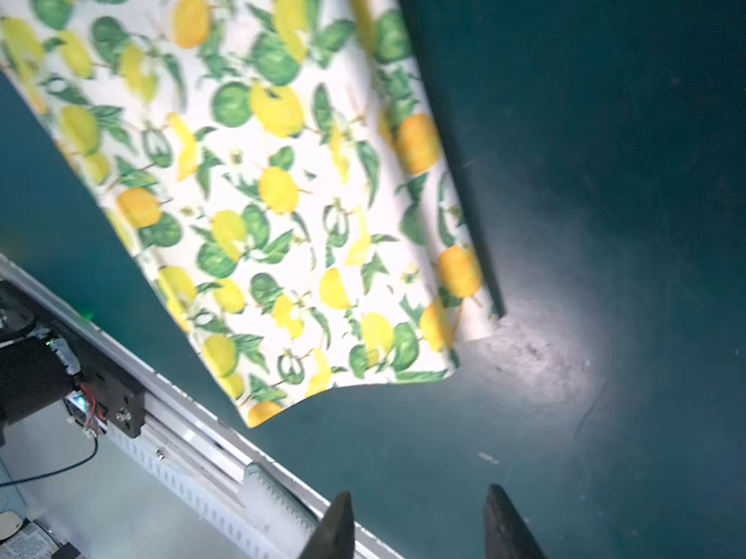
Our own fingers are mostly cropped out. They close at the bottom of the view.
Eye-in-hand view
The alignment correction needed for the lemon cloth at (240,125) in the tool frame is 80 mm to the left and 85 mm up.
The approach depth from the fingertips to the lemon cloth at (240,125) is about 127 mm.
